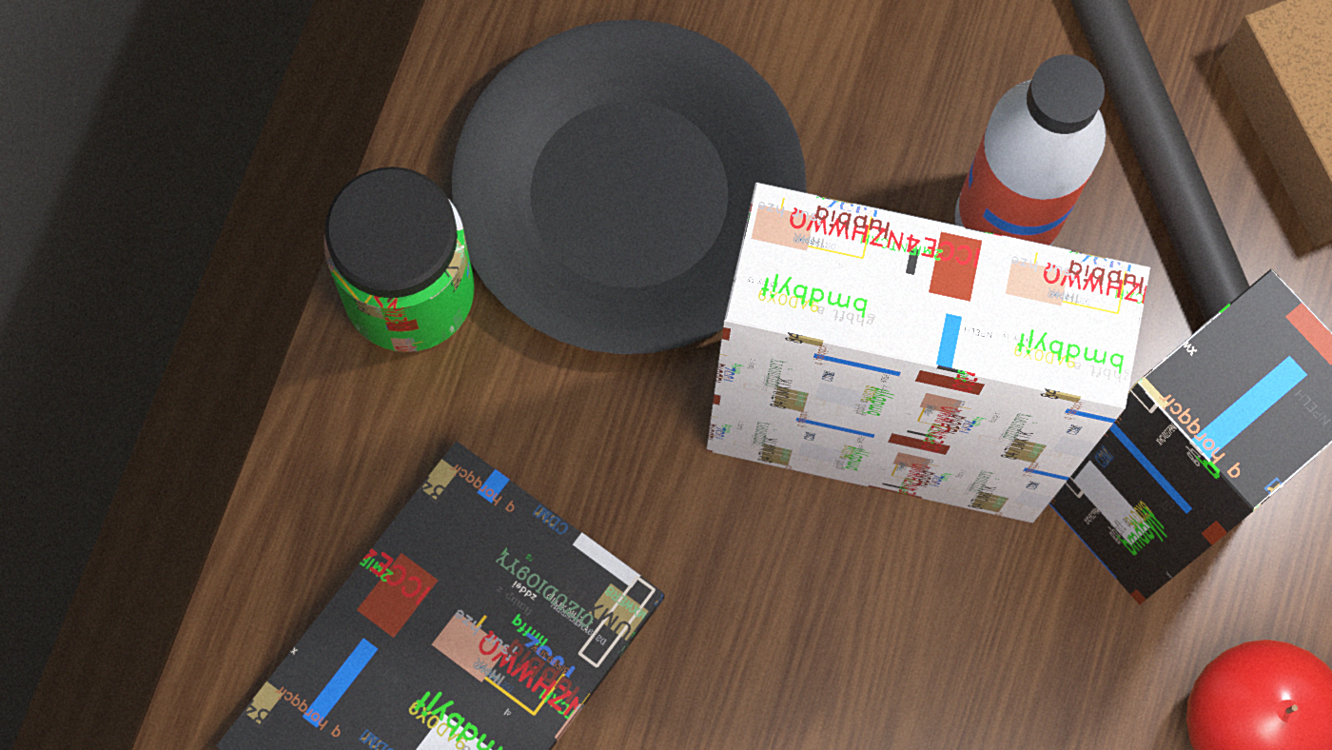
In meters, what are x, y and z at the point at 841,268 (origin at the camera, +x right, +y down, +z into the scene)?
(0.066, -0.040, 0.891)

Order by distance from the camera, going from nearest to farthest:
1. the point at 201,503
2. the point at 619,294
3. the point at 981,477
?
the point at 981,477 → the point at 619,294 → the point at 201,503

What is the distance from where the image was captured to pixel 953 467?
3.335 feet

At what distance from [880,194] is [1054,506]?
0.558ft

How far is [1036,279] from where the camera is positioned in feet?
2.92

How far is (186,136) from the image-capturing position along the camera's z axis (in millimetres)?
1605

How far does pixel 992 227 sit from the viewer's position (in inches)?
42.14

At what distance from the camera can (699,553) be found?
1.07 meters

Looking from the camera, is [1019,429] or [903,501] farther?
[903,501]

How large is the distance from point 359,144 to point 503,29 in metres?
0.66

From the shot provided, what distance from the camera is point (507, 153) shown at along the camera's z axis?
111.3 cm

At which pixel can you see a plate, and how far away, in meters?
(619,182), 1.117 meters

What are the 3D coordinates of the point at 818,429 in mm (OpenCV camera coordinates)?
(65, 23, 1006)

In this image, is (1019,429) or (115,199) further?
(115,199)

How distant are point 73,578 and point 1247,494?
1027mm

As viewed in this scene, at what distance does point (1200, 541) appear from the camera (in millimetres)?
945

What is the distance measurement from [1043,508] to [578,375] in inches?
8.72

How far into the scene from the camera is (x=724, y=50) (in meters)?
1.12
